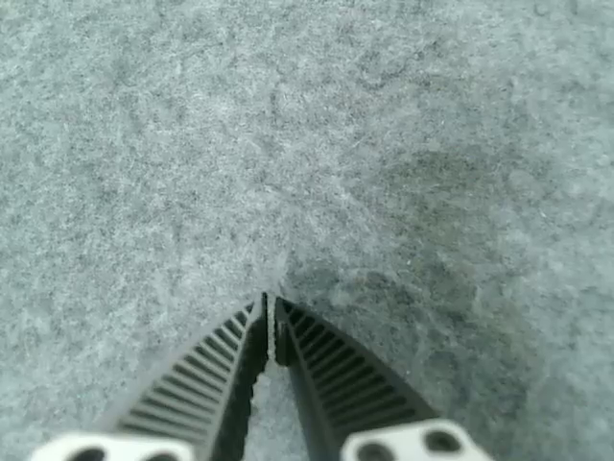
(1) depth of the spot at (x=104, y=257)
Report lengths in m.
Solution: 0.157
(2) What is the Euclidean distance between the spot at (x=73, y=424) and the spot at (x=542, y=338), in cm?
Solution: 15.4
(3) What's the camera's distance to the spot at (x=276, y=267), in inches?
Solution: 5.9
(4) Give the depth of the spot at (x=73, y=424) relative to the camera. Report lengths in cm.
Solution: 14.3
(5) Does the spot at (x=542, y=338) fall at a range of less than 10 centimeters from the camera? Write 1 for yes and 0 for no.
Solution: 0
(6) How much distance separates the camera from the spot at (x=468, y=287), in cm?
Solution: 14.2
